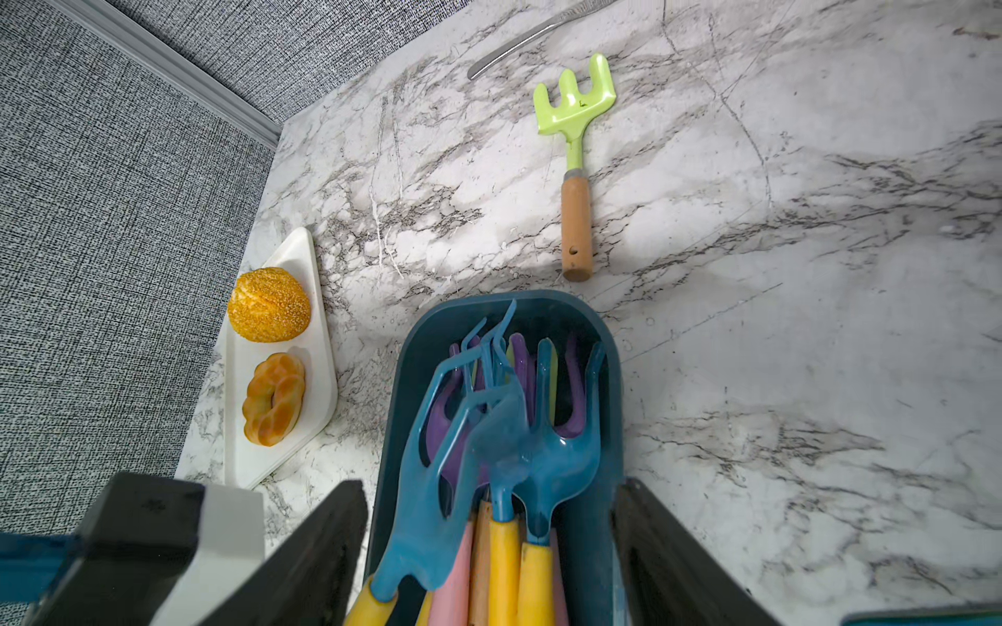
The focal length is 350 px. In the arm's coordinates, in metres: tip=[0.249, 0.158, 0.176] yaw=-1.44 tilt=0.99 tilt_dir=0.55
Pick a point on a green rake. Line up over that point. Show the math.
Green rake: at (573, 179)
Going straight down, the gripper lands at: (627, 481)
Gap right in the picture ≈ -0.006 m
Gap up in the picture ≈ 0.212 m
Picture right, in the arm's axes = (cos(yaw), sin(yaw)) = (cos(-1.44), sin(-1.44)) = (0.130, -0.991)
Picture up, in the arm's axes = (-sin(yaw), cos(yaw)) = (0.991, 0.130)
Move = gap right × picture right + gap up × picture up = -0.006 × (0.130, -0.991) + 0.212 × (0.991, 0.130) = (0.209, 0.034) m
Goal = tip + move = (0.249, 0.158) + (0.209, 0.034) = (0.458, 0.192) m
Length of the move = √(0.209² + 0.034²) = 0.212 m
Lined up before moving (within 0.02 m)? 0.212 ≥ 0.02, so no
